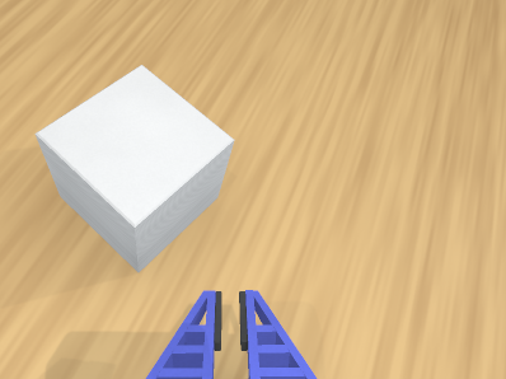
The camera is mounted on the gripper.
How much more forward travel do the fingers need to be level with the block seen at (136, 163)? about 3 centimetres
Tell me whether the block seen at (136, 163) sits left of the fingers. yes
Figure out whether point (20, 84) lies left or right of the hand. left
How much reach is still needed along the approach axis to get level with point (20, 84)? about 11 centimetres
